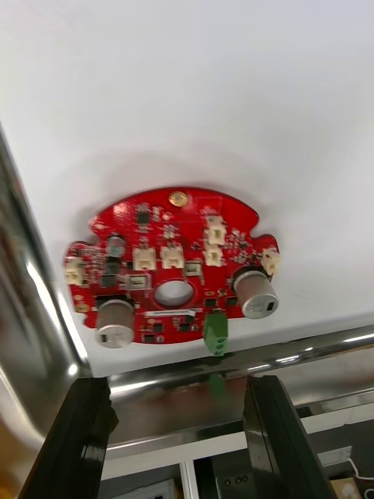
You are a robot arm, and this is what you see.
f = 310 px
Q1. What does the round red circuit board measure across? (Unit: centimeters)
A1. 9.1 centimetres.

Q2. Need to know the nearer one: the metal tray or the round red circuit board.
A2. The round red circuit board.

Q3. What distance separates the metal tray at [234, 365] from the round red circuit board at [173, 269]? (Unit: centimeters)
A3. 7.6 centimetres.

